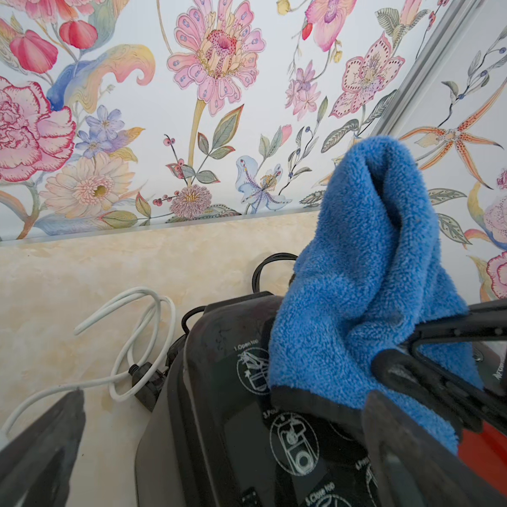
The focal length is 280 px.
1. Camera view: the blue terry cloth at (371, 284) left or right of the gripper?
Easy: right.
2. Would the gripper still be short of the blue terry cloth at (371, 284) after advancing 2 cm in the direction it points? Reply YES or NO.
YES
